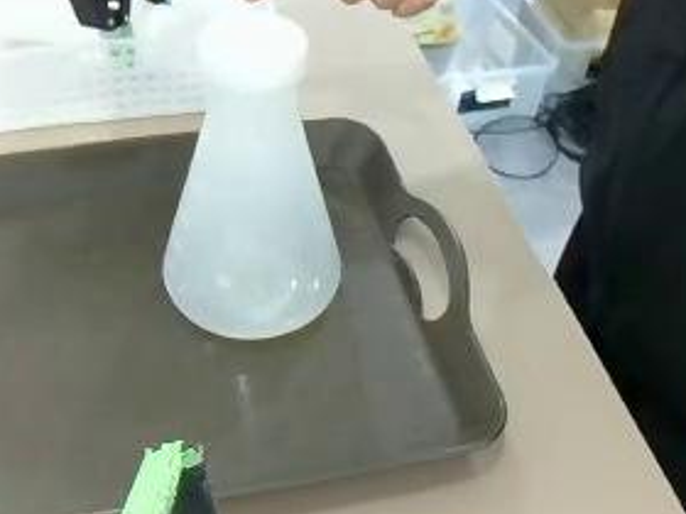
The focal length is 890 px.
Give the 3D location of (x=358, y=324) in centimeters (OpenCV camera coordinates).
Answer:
(0.9, 3.9, 52.1)

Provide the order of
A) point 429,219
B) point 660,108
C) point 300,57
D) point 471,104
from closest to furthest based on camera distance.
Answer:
1. point 300,57
2. point 660,108
3. point 429,219
4. point 471,104

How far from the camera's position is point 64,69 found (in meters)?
0.599

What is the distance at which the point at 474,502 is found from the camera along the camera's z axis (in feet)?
1.435

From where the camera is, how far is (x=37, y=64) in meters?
0.589

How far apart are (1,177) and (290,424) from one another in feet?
0.887

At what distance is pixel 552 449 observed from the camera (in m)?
0.463

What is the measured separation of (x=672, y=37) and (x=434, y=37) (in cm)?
187.2

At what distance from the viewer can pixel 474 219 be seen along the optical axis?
0.595 meters

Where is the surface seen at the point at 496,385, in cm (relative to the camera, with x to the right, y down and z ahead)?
(8.0, 6.8, 46.0)

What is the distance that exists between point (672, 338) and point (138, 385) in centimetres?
31.8

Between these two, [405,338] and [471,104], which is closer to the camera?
[405,338]

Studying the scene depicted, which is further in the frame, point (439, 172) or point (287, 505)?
point (439, 172)

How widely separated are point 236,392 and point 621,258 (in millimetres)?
257

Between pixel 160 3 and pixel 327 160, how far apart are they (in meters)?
0.186

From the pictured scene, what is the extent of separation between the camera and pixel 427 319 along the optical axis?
52.5cm

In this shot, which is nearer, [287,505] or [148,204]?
[287,505]

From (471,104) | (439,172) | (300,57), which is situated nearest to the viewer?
(300,57)

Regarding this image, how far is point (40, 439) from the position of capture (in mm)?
450

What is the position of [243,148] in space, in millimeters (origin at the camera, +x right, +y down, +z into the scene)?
(-50, -54, 437)

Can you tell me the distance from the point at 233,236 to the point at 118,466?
5.27 inches

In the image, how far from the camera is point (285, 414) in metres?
0.471

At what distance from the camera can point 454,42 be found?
7.537 feet
